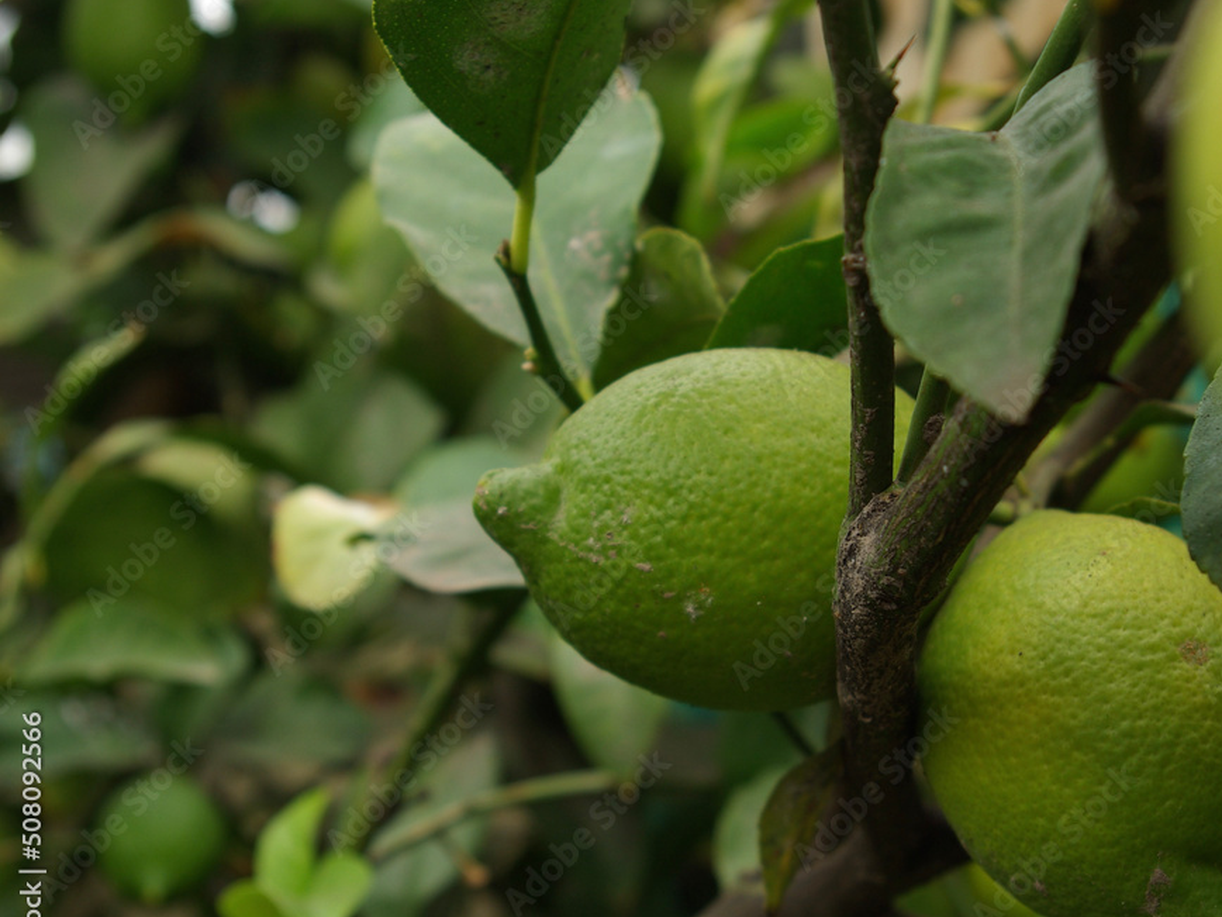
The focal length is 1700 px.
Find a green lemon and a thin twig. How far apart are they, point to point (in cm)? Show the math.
Green lemon: at (1118, 734), depth ≈ 26.7 cm
Thin twig: at (438, 703), depth ≈ 49.5 cm
Gap across the image ≈ 14.5 cm
Depth gap = 49.5 − 26.7 = 22.8 cm
Total distance = √(gap across the image² + depth gap²) = √(14.5² + 22.8²) = 27.0 cm
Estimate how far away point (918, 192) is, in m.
0.225
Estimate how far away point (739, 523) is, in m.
0.280
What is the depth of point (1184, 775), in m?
0.265
